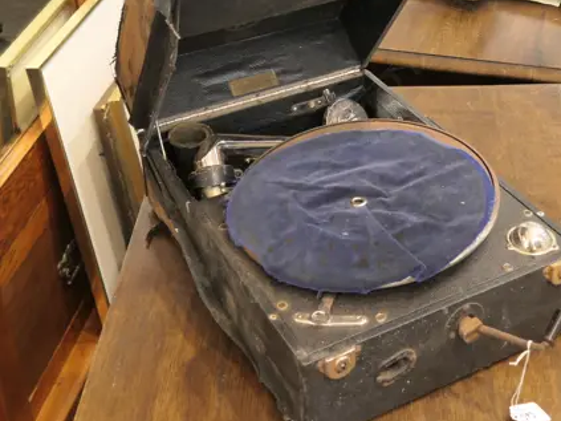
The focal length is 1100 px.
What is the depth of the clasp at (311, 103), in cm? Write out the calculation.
Opposite edges: (291, 113), (335, 93)
Actual span ≈ 5.5 cm
Span in the image = √((335 − 291)² + (113 − 93)²) = 48 px
Depth = focal length × actual span / span in the image = 1100 × 5.5 / 48 = 126.0 cm
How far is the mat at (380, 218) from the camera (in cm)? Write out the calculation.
Opposite edges: (225, 226), (498, 188)
Actual span ≈ 25.7 cm
Span in the image = √((498 − 225)² + (226 − 188)²) = 276 px
Depth = focal length × actual span / span in the image = 1100 × 25.7 / 276 = 102.4 cm
